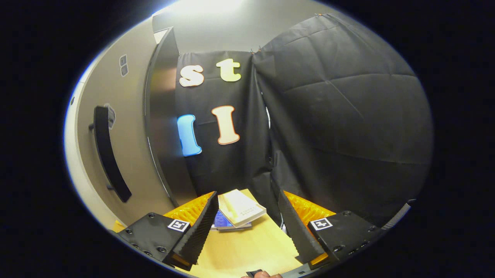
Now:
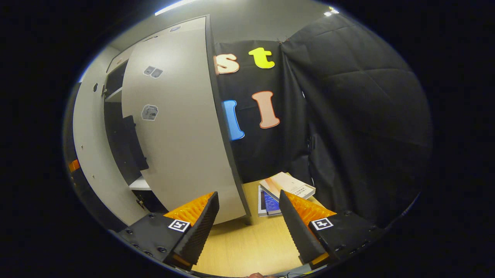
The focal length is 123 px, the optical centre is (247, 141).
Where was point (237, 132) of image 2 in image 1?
[194, 147]
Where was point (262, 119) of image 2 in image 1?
[221, 134]
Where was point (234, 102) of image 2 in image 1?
[193, 117]
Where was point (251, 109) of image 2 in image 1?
[210, 124]
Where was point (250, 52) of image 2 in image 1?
[217, 64]
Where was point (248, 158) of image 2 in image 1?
[205, 174]
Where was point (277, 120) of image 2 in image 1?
[237, 136]
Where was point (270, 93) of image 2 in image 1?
[230, 108]
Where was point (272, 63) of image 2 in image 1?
[238, 76]
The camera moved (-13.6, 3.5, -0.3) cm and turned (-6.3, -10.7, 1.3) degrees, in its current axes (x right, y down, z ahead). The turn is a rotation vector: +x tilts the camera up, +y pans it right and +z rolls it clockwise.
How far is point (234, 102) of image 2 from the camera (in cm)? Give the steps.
In image 1: (193, 117)
Lens distortion: too large to triangulate
Estimated depth ~ 72.1 cm
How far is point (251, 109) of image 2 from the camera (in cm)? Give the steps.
In image 1: (210, 124)
Lens distortion: too large to triangulate
Estimated depth ~ 81.3 cm
